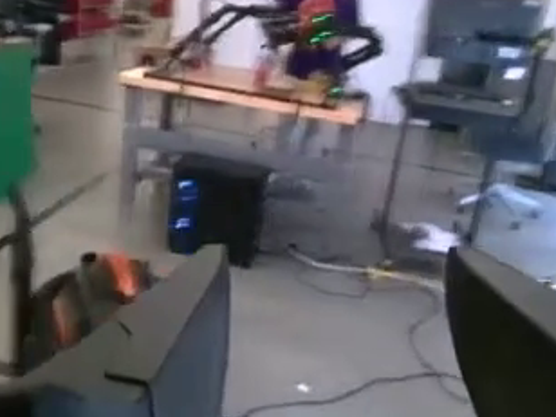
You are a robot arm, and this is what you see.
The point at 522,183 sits 521.9 cm from the camera.
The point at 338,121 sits 310.1 cm from the camera.
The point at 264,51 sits 311.6 cm from the camera.
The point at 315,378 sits 244.5 cm from the camera.
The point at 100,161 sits 415.5 cm from the camera.
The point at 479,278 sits 9.0 cm from the camera.
